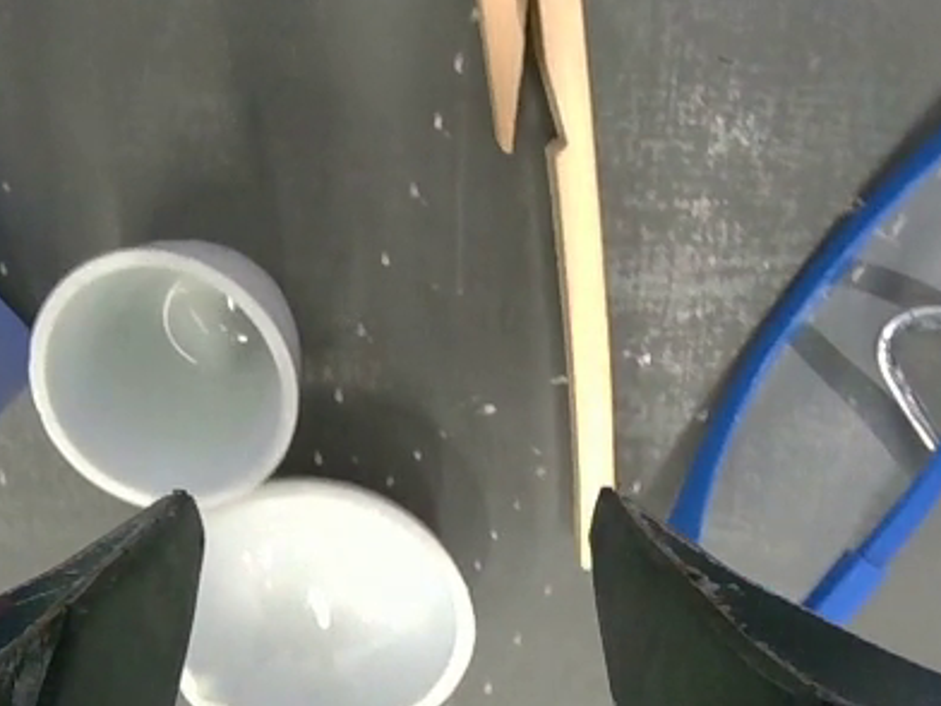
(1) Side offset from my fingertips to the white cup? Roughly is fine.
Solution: 4 cm left
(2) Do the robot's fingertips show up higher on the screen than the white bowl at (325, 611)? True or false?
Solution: true
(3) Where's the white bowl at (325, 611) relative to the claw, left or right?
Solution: left
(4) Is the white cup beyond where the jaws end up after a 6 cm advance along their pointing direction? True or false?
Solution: false
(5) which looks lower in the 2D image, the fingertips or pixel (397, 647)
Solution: pixel (397, 647)
